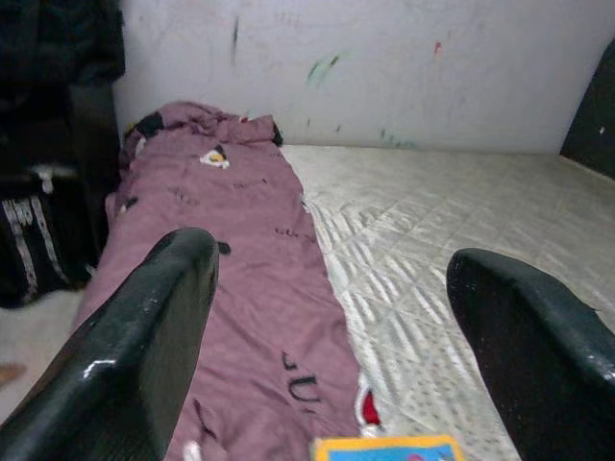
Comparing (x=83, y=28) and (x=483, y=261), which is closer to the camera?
(x=483, y=261)

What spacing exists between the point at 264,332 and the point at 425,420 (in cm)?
25.3

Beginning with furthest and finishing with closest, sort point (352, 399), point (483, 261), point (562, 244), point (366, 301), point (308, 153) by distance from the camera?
point (308, 153)
point (562, 244)
point (366, 301)
point (352, 399)
point (483, 261)

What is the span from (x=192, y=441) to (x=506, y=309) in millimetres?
377

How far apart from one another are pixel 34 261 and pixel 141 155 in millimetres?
413

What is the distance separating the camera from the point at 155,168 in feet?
3.427

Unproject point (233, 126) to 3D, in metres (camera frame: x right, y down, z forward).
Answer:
(-0.262, -0.345, 1.303)

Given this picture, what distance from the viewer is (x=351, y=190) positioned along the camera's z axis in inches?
44.78

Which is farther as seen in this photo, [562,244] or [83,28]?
[562,244]

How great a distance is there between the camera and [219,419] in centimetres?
39.9

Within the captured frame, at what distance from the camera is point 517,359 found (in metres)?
0.072

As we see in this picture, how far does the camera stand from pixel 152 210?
0.868 metres

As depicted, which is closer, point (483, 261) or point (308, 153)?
point (483, 261)

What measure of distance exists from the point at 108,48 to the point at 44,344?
772 mm

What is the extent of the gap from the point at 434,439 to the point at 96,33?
1048 mm

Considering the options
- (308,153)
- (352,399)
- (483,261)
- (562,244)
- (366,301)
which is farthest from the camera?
(308,153)

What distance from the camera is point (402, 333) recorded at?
0.654 metres

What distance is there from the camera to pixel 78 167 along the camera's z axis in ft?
3.351

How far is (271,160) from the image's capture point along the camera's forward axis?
3.847ft

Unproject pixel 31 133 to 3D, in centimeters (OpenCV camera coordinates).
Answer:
(-67.7, -23.1, 93.6)

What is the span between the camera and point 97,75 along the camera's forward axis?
0.925m

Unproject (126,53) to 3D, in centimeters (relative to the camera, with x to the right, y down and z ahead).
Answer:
(-58.1, -55.3, 121.7)

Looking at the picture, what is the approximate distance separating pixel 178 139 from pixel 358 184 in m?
0.570
